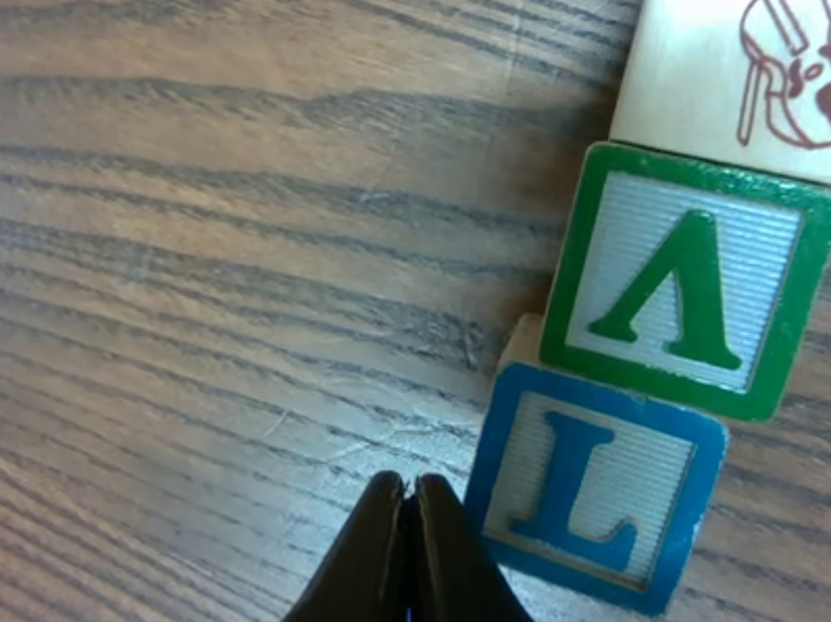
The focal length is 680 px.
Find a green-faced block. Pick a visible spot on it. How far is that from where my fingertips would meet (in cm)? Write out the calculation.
Where the fingertips would meet: pixel (404, 511), depth ≈ 9.5 cm
Green-faced block: pixel (700, 236), depth ≈ 8.1 cm
Ahead = object depth - fingertip depth = 8.1 - 9.5 = -1.4 cm
Right of the fingertips ≈ 3.5 cm
Down from the fingertips ≈ -3.8 cm
Distance = sqrt(ahead^2 + right^2 + down^2) = sqrt((-1.4)^2 + 3.5^2 + (-3.8)^2) = 5.4 cm
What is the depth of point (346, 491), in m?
0.134
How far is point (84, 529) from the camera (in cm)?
15.4
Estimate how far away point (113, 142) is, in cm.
13.7
